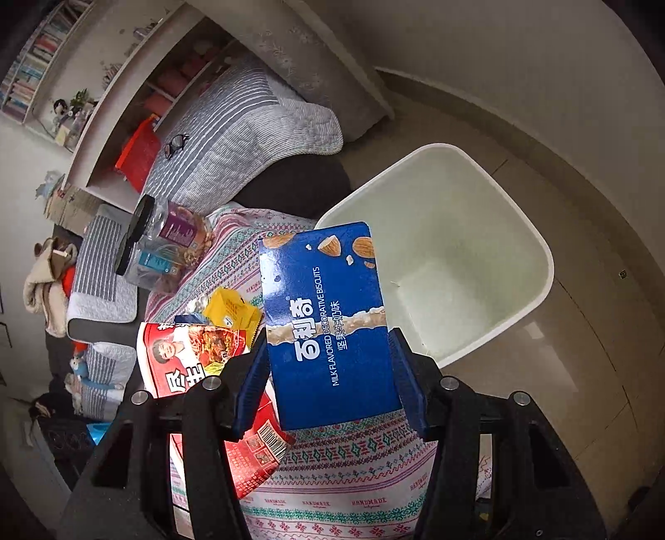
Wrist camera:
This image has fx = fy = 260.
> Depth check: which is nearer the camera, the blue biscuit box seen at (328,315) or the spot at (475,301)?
The blue biscuit box seen at (328,315) sits closer.
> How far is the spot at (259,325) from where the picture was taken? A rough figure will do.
It's about 332 mm away.
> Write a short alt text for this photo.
A gripper holds a blue biscuit box beside a pale, empty bin.
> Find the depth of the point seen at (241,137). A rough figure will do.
Its depth is about 393 mm.
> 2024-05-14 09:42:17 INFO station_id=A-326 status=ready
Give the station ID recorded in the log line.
A-326
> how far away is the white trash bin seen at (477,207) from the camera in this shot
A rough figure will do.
It's 290 mm away.
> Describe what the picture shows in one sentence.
A black two-fingered gripper holds a blue box over a patterned cloth with food packages and clear jars on it, next to a whitish open bin on a tiled floor.
